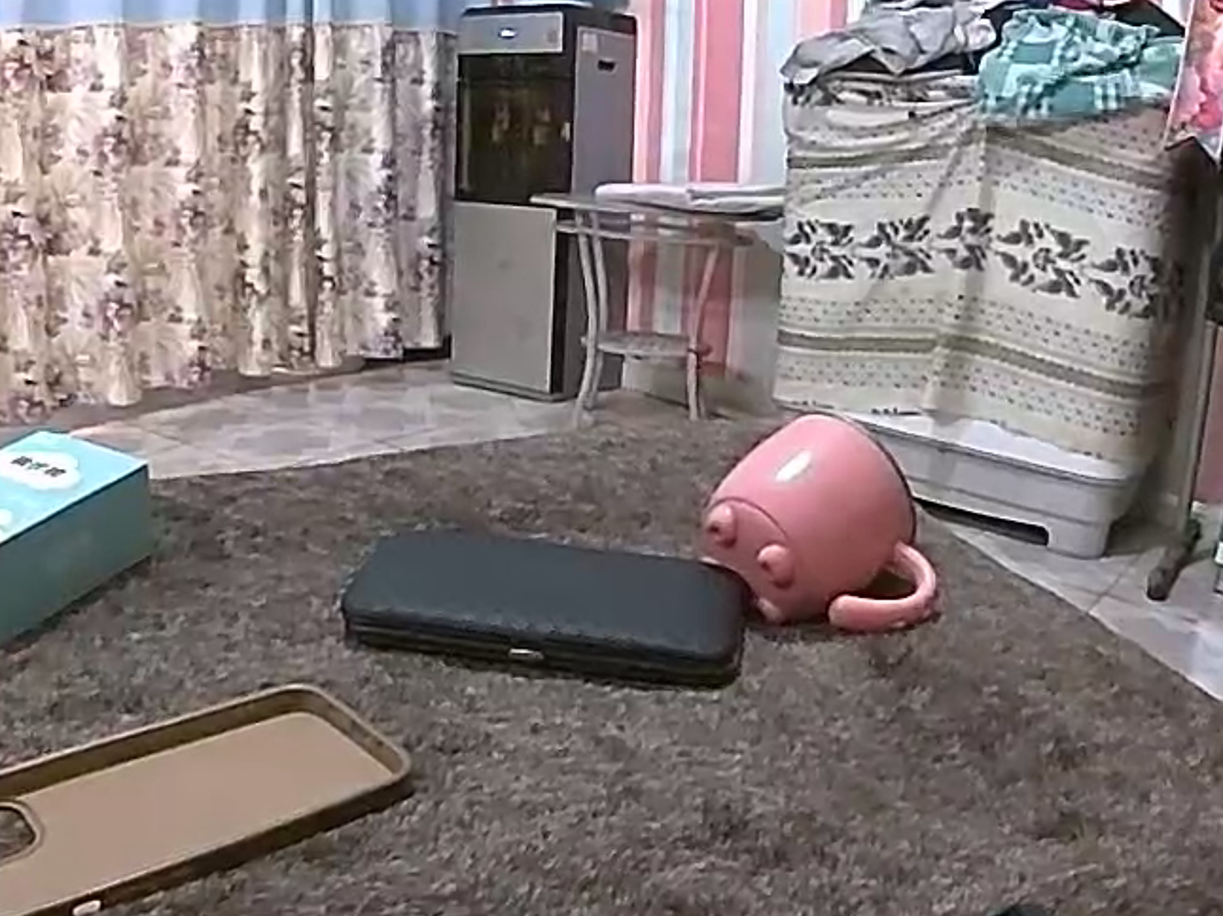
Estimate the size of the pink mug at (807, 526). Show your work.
True size ≈ 8.7 cm
Edge pixels: (776, 433), (841, 628)
Size in the image = √((841 - 776)² + (628 - 433)²) = 206 px
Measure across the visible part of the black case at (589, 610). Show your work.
True size ≈ 15.6 cm
Edge pixels: (349, 581), (744, 630)
Size in the image = √((744 - 349)² + (630 - 581)²) = 398 px
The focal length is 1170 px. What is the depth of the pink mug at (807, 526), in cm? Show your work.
Depth = focal length · true size / size in the image = 1170 · 8.7 / 206 = 49.4 cm
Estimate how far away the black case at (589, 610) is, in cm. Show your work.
Depth = focal length · true size / size in the image = 1170 · 15.6 / 398 = 45.9 cm
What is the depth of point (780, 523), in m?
0.46
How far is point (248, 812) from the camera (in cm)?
34.6
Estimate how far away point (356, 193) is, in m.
2.96
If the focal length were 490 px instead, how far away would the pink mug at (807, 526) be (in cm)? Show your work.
Depth = focal length · true size / size in the image = 490 · 8.7 / 206 = 20.7 cm
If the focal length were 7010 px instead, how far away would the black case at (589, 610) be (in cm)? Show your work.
Depth = focal length · true size / size in the image = 7010 · 15.6 / 398 = 274.8 cm
